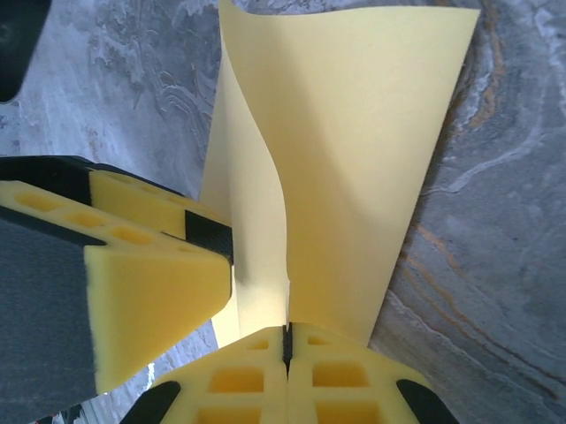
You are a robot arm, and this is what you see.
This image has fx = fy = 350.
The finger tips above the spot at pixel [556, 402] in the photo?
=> yes
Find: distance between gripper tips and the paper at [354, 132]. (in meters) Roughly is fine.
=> 0.06 meters
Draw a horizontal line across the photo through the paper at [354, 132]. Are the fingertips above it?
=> no
